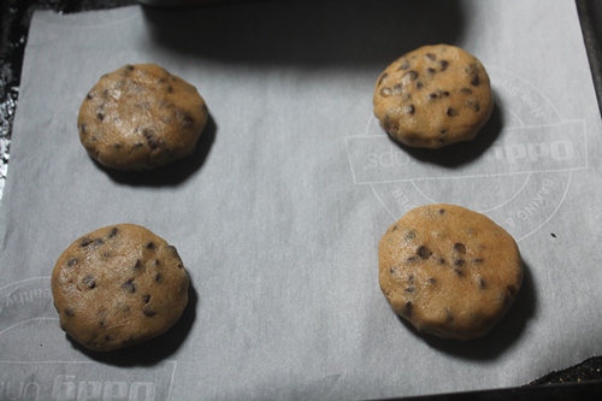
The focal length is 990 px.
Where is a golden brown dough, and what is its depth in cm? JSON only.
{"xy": [449, 271], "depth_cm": 47.8}
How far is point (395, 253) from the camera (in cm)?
48.6
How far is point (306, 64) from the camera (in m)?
0.549
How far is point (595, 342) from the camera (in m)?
0.473
